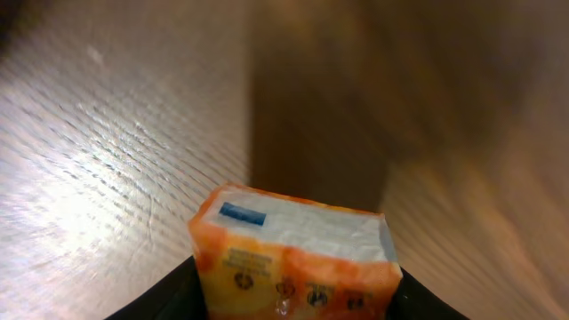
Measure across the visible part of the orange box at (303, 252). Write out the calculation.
Physical size ≈ 5.1 cm
Opposite edges: (194, 252), (394, 252)
Size in pixels = 394 - 194 = 200 px
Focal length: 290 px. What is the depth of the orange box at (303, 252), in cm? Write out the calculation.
Distance from the camera = focal length · physical size / size in pixels = 290 · 5.1 / 200 = 7.4 cm
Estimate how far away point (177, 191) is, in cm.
11.7
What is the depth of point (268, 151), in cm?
11.8
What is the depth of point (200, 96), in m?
0.106
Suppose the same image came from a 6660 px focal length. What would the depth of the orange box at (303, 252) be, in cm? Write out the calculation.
Distance from the camera = focal length · physical size / size in pixels = 6660 · 5.1 / 200 = 169.8 cm
